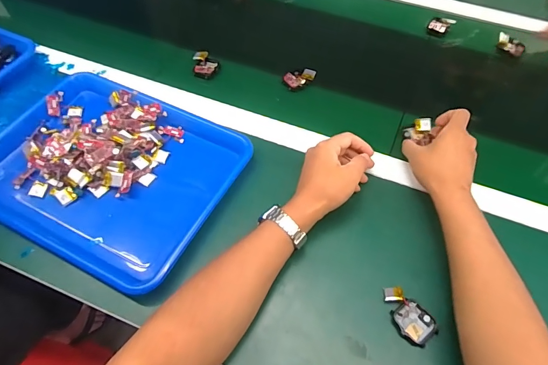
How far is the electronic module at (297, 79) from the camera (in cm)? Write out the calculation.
Opposite edges: (282, 81), (316, 73)
True size ≈ 5.8 cm
Size in the image = √((316 − 282)² + (81 − 73)²) = 35 px
Focal length ≈ 370 px
Distance = focal length × true size / size in the image = 370 × 5.8 / 35 = 61.3 cm
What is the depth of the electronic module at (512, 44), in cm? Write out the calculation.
Opposite edges: (498, 38), (524, 51)
True size ≈ 5.4 cm
Size in the image = √((524 − 498)² + (51 − 38)²) = 29 px
Distance = focal length × true size / size in the image = 370 × 5.4 / 29 = 68.9 cm
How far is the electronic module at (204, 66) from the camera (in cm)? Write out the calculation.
Opposite edges: (205, 50), (205, 79)
True size ≈ 4.9 cm
Size in the image = 79 − 50 = 29 px
Distance = focal length × true size / size in the image = 370 × 4.9 / 29 = 62.5 cm
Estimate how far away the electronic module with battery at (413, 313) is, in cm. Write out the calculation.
Opposite edges: (383, 289), (434, 335)
True size ≈ 7.8 cm
Size in the image = √((434 − 383)² + (335 − 289)²) = 69 px
Distance = focal length × true size / size in the image = 370 × 7.8 / 69 = 41.8 cm
